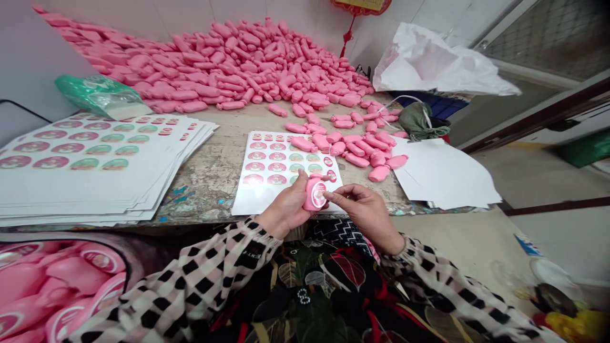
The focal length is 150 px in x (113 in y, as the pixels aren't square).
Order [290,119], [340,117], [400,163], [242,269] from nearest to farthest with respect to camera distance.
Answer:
[242,269], [400,163], [290,119], [340,117]

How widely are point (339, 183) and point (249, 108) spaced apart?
0.483 meters

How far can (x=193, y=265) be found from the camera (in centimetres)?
16.6

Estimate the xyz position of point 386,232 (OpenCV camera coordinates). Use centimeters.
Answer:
(10.6, 11.1, 20.4)

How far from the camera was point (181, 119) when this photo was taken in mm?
422

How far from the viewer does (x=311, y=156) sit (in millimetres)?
429

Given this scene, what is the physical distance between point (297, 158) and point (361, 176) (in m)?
0.194

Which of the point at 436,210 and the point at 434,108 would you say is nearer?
the point at 436,210

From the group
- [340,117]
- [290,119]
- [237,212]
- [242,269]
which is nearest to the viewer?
[242,269]

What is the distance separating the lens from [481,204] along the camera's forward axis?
412 millimetres

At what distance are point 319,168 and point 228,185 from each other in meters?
0.228

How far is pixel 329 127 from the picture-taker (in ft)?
1.839

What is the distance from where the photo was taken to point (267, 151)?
1.356 feet

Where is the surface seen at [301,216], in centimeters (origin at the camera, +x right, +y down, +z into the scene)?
(-1.1, 9.7, 24.0)

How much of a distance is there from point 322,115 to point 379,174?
15.63 inches

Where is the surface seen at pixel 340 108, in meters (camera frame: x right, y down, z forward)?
(0.145, -0.368, 0.676)

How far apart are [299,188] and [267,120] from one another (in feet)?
1.342

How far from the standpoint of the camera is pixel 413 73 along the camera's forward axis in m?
0.801

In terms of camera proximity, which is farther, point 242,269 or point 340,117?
point 340,117

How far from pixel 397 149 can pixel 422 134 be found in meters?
0.167

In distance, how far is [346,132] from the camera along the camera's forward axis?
56.5cm

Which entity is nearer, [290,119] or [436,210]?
[436,210]

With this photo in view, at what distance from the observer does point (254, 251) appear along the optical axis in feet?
0.616
